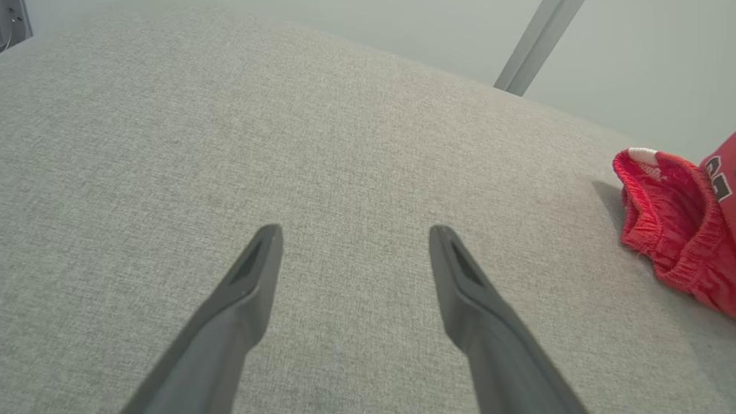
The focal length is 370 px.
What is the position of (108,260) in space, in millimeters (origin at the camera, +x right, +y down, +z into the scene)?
(-120, 25, 161)

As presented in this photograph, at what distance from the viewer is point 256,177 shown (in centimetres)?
21.9

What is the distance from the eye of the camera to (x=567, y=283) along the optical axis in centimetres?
23.6

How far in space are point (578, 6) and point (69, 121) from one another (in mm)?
799

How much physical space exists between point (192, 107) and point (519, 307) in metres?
0.245

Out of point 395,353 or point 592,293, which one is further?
point 592,293

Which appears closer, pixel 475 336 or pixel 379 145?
pixel 475 336

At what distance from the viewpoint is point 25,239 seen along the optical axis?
0.509ft

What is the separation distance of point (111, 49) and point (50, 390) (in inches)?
10.40

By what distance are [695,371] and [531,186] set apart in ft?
0.506

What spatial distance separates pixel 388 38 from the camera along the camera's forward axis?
2.372 feet

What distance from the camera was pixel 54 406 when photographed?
4.82 inches

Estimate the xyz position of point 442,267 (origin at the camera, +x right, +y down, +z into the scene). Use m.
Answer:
(0.019, 0.015, 0.094)

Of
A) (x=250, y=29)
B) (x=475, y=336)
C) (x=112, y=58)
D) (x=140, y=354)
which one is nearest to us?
(x=475, y=336)

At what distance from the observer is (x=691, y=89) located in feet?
2.577

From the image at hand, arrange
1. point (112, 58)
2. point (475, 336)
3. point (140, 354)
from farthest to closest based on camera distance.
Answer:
point (112, 58) → point (140, 354) → point (475, 336)

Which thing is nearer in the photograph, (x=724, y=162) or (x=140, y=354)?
(x=140, y=354)

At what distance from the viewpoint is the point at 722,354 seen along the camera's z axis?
23.8 cm

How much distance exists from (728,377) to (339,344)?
248 millimetres

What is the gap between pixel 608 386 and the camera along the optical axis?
199 mm

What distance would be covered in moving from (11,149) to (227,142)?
116mm

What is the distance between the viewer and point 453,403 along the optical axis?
6.69 inches

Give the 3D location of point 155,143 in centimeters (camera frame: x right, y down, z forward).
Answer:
(-12.9, -3.9, 21.5)
